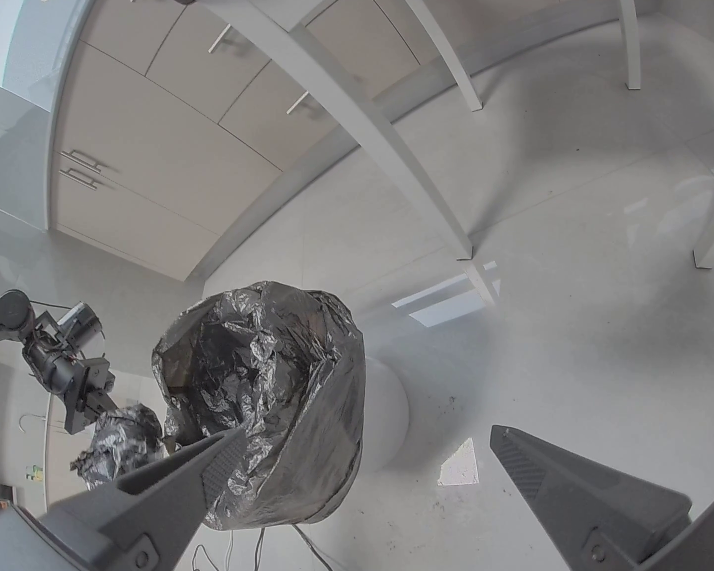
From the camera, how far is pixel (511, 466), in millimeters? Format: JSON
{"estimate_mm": 68}
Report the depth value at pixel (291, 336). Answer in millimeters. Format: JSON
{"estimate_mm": 184}
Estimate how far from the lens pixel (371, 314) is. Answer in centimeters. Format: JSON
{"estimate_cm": 45.3}
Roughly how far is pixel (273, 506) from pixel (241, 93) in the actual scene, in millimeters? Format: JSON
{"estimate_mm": 733}
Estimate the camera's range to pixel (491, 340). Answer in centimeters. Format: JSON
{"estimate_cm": 30.5}
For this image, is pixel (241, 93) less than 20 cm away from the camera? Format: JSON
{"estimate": false}
